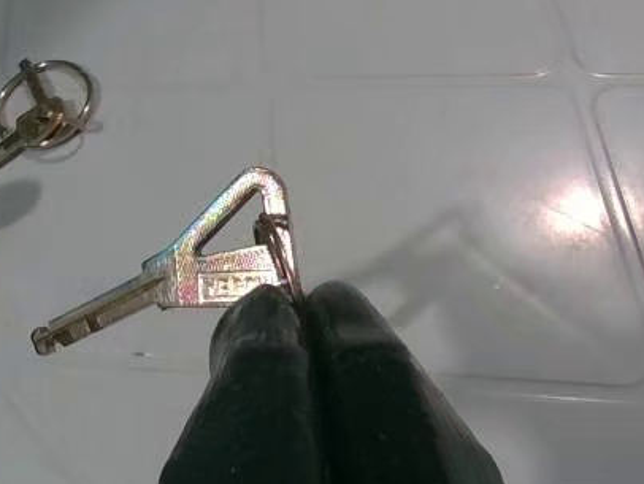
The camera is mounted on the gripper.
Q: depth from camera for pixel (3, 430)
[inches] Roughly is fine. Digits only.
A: 7
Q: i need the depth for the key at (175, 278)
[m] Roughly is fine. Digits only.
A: 0.11
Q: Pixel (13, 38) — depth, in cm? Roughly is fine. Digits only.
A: 26
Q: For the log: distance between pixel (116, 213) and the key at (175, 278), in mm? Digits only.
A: 116
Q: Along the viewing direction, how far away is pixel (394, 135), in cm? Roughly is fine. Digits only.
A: 22
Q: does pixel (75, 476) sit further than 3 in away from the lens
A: yes
